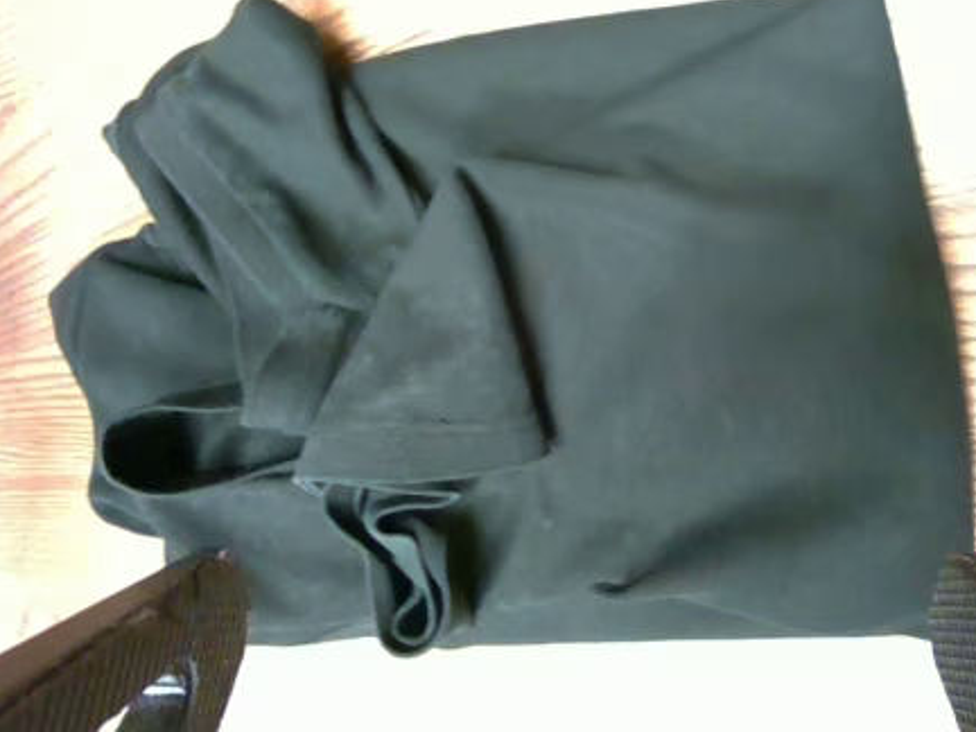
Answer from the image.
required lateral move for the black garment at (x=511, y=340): Left
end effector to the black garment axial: 15cm
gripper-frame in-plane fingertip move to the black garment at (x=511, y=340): Left 3cm; down 4cm
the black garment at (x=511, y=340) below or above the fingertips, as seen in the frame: Above
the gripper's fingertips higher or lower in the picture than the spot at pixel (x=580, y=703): Higher
